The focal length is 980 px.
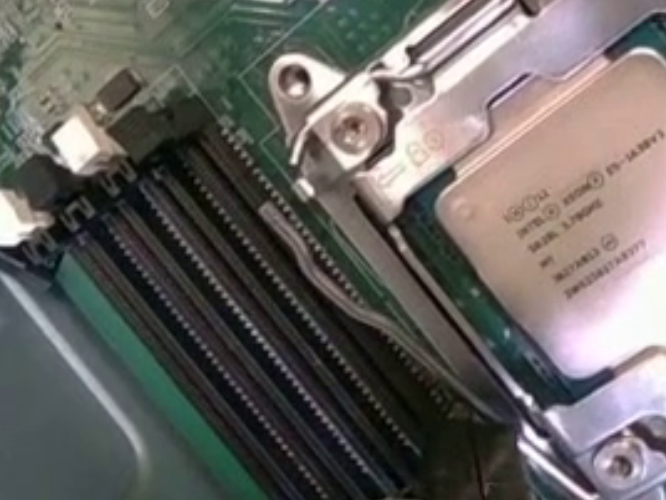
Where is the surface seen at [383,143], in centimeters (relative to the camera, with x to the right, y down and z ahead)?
(0.8, -1.7, 15.6)

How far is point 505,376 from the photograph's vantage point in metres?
0.164

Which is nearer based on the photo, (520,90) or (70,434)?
(520,90)

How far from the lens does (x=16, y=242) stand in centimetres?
16.8

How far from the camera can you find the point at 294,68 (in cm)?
16.4

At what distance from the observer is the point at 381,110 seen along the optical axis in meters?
0.155

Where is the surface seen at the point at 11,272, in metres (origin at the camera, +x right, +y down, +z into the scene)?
(-0.058, 0.004, 0.179)

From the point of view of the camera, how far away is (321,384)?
17.7cm

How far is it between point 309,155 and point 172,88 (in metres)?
0.028

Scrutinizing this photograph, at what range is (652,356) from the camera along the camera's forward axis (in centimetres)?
15.2

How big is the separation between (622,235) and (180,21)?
0.081 m

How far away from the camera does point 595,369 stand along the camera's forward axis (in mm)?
155

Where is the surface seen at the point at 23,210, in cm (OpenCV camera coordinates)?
(-5.1, -0.7, 16.6)

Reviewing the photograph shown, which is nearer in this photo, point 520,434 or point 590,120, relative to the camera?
point 590,120

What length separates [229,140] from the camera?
0.170 metres

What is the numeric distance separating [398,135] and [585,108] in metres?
0.029

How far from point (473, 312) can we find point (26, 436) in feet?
0.253

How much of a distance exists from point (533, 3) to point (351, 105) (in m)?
0.032

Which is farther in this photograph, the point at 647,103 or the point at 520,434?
the point at 520,434

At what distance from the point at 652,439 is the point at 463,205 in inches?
1.94

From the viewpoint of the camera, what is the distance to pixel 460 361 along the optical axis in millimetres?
167
